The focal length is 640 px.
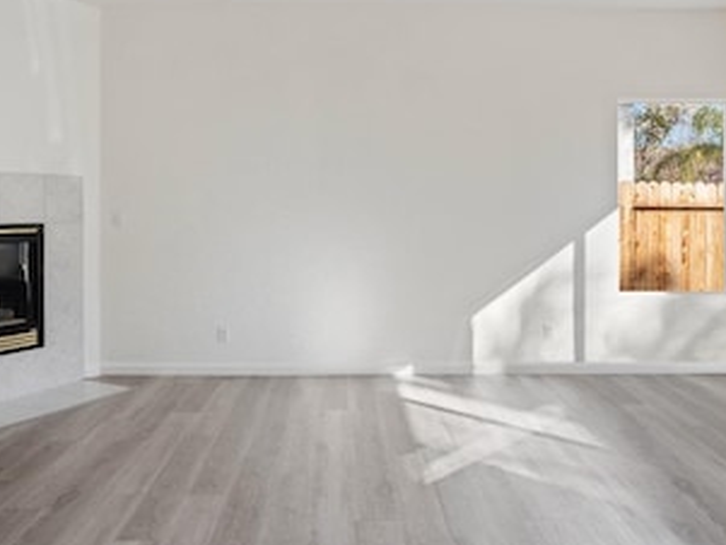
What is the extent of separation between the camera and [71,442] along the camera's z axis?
3.49m

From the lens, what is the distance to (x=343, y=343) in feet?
16.1

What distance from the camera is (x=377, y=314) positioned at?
489 cm

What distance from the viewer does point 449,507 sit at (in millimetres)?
2766

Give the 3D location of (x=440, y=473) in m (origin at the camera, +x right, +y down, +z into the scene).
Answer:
(0.35, 0.92, 3.12)

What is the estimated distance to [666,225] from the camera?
5.00m

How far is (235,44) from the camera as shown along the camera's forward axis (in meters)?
4.69

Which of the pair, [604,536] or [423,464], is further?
[423,464]

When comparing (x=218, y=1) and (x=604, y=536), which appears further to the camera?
(x=218, y=1)

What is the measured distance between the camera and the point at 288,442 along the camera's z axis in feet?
11.5

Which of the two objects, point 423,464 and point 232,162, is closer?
point 423,464

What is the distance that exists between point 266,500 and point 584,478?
57.1 inches

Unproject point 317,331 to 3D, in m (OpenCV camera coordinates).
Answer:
(-0.35, 0.42, 4.90)

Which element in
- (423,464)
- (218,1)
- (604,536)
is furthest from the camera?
(218,1)

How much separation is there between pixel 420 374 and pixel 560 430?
1359 mm

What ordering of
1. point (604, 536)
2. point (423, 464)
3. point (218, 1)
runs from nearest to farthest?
point (604, 536)
point (423, 464)
point (218, 1)

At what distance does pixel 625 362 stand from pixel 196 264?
10.9ft

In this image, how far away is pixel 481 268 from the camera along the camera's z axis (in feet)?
16.0

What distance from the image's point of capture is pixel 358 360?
16.1 ft

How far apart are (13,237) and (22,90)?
1006mm

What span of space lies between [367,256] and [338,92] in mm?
1265

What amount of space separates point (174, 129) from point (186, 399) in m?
1.98

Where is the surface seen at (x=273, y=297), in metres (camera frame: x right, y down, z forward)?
(-0.68, 0.17, 4.86)
